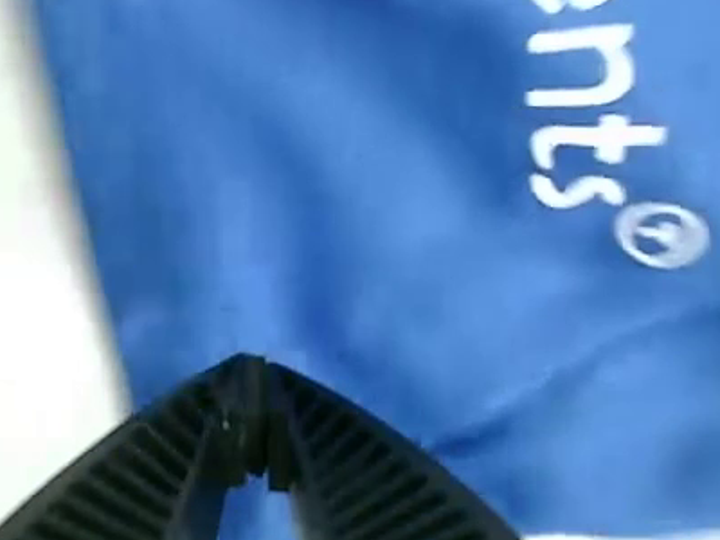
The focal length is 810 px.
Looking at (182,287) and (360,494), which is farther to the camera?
(182,287)

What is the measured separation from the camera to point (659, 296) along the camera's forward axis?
15.6 cm

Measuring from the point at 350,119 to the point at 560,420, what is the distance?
0.074 meters

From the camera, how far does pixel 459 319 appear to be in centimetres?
15.5

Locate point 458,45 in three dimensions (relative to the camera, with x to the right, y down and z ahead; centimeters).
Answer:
(1.6, -3.7, 13.7)

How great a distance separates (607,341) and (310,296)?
0.057 metres

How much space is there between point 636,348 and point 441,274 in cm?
4.1

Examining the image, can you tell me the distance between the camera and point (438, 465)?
0.341 ft

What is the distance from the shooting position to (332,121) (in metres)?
0.141

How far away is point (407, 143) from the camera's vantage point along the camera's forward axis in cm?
14.4

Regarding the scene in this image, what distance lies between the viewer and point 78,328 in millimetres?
152

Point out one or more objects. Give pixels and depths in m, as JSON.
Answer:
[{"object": "cloth", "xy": [360, 103], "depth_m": 0.140}]

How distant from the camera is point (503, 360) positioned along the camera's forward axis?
158 millimetres

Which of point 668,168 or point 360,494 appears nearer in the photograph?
point 360,494

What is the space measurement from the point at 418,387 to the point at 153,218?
0.060 meters

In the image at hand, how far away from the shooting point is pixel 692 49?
0.457 feet

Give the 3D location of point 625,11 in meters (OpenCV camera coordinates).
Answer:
(0.043, -0.042, 0.136)
